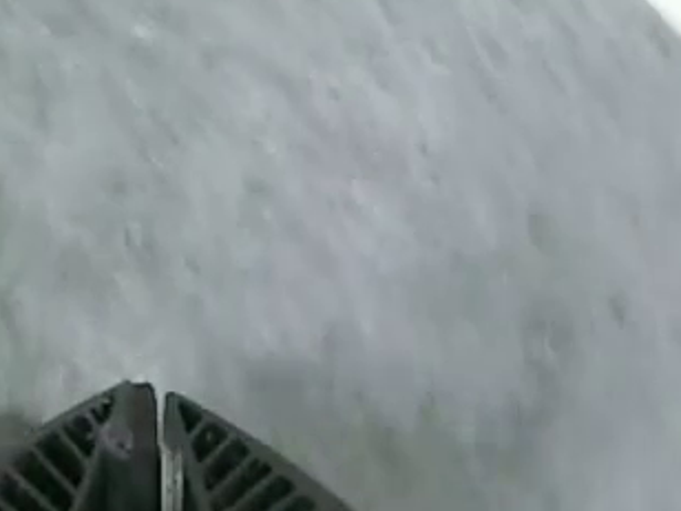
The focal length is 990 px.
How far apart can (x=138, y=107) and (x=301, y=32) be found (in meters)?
0.04

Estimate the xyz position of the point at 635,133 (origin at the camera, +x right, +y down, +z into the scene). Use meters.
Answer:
(0.070, -0.029, 0.248)

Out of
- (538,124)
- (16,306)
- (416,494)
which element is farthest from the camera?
(538,124)

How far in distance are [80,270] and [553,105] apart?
0.12 metres

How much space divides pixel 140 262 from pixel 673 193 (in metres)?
0.13

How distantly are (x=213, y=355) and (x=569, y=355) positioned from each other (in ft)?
0.27

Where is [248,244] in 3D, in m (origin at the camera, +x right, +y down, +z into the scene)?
(-0.019, -0.002, 0.202)

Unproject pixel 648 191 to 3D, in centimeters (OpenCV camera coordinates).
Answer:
(7.2, -1.5, 24.5)

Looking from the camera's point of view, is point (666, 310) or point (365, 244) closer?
point (365, 244)

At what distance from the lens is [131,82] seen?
199 millimetres

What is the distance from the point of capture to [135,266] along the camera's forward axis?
0.628 ft

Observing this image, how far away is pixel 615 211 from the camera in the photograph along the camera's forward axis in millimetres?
240

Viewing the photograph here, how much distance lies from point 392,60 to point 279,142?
35 mm

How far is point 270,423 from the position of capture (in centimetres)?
19.6

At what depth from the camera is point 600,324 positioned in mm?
231

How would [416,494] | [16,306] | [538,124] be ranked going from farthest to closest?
[538,124] → [416,494] → [16,306]

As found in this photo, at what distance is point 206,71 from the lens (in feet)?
0.68

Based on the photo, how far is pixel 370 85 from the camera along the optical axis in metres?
0.22

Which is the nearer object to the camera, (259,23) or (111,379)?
(111,379)

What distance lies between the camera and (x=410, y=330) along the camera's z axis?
21.2cm

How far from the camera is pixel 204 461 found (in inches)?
4.67

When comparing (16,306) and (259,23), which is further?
(259,23)

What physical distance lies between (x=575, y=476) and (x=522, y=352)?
0.092 feet
